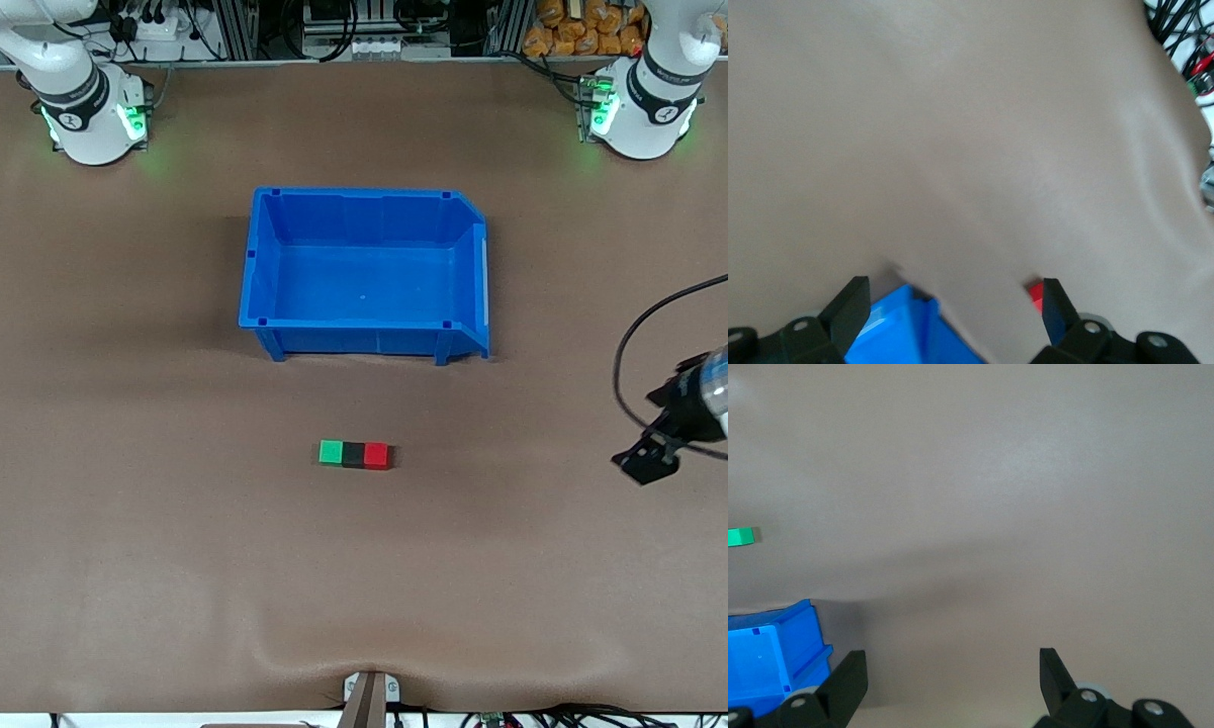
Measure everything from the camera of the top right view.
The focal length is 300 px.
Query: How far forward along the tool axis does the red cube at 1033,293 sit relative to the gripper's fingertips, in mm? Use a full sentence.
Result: The forward offset of the red cube at 1033,293 from the gripper's fingertips along the approach axis is 349 mm.
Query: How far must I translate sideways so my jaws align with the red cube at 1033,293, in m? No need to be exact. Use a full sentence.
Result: The left-right offset of the red cube at 1033,293 with respect to the end effector is 0.12 m to the right.
